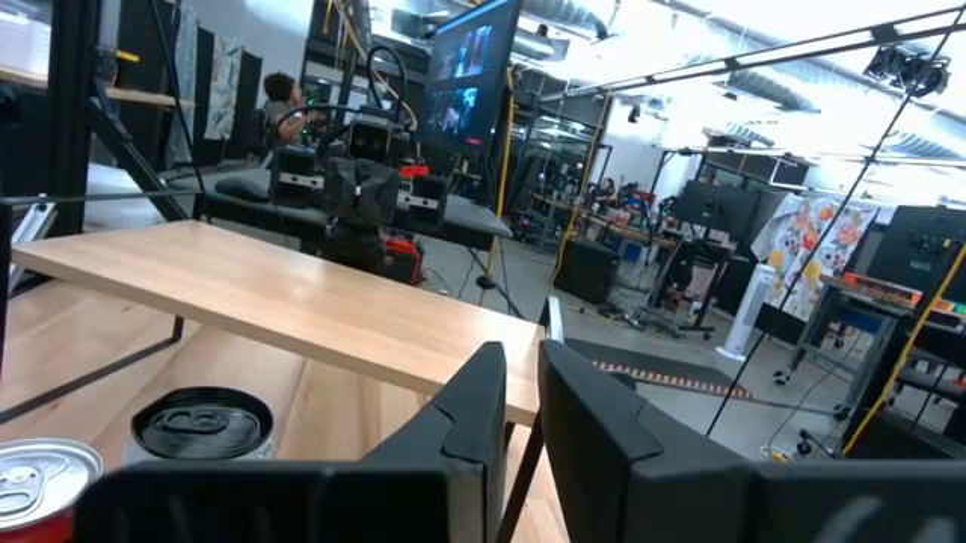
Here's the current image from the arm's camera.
Operator: lateral/vertical alignment correction for the red can @ (49, 466)
(1) 19 cm left, 9 cm down (2) 19 cm right, 9 cm up (3) 19 cm right, 9 cm down (4) 19 cm left, 9 cm up
Robot: 1
Operator: lateral/vertical alignment correction for the black-topped can @ (233, 424)
(1) 12 cm right, 8 cm down (2) 12 cm left, 8 cm down (3) 12 cm left, 8 cm up (4) 12 cm right, 8 cm up
Robot: 2
Operator: how far ahead along the gripper direction is the red can @ (49, 466)
(1) 12 cm (2) 6 cm
Robot: 2
Operator: Along the gripper's pointing direction, would the black-topped can @ (233, 424) lie beyond a 20 cm advance?
(1) Yes (2) No
Robot: 2
